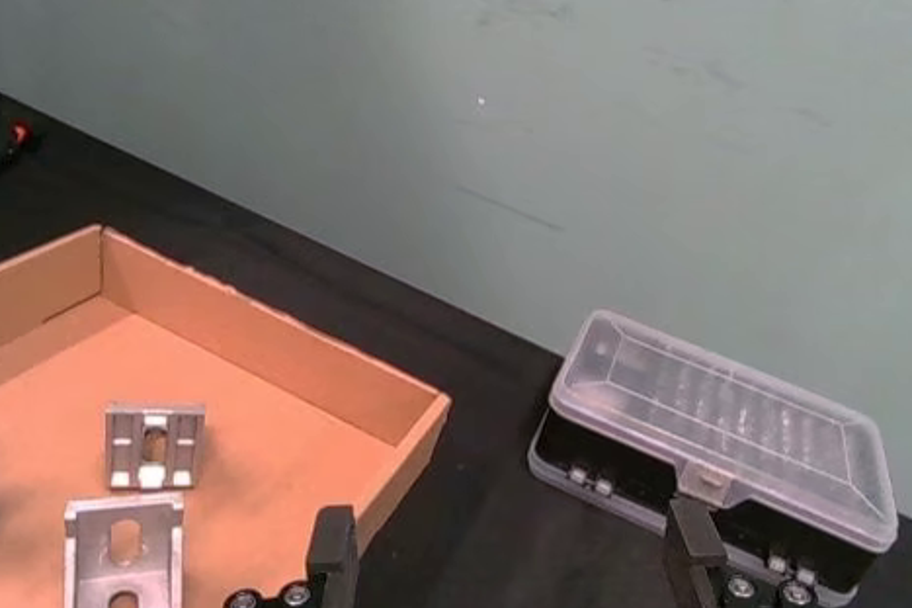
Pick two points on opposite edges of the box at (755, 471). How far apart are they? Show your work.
True size ~ 15.3 cm
Opposite edges: (556, 384), (894, 532)
Apparent size = sqrt((894 - 556)**2 + (532 - 384)**2) = 369 px
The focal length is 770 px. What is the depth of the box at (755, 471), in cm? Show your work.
Distance = focal length * true size / apparent size = 770 * 15.3 / 369 = 31.9 cm
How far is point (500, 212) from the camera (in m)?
0.75
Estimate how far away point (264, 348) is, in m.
0.37
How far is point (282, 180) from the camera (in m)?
0.86
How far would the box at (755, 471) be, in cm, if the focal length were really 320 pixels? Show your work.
Distance = focal length * true size / apparent size = 320 * 15.3 / 369 = 13.3 cm
